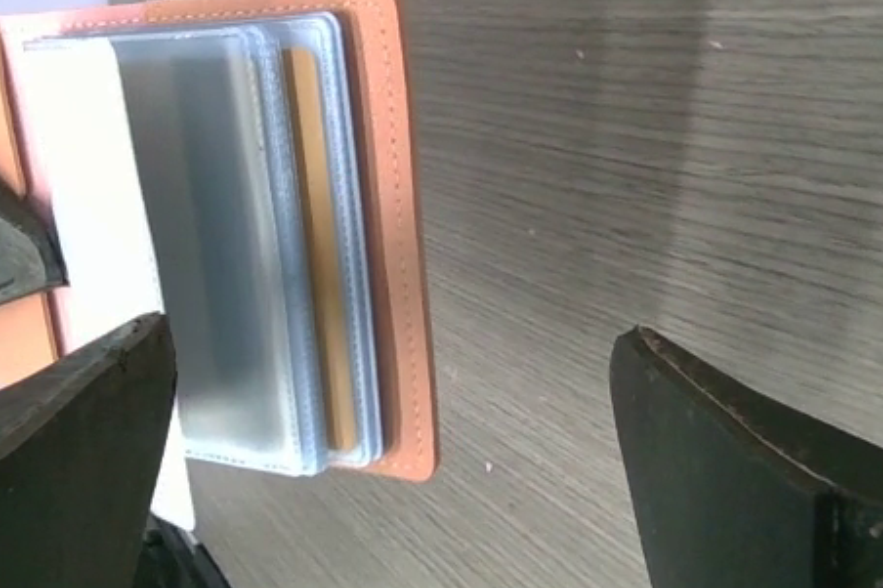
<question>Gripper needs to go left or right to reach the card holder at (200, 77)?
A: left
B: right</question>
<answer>A</answer>
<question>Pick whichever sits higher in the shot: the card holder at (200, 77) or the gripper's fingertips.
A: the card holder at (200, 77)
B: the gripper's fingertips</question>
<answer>A</answer>
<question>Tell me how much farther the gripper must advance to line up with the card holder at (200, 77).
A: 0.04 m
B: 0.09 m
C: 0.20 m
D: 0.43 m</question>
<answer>A</answer>
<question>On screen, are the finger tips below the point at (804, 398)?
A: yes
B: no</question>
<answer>B</answer>
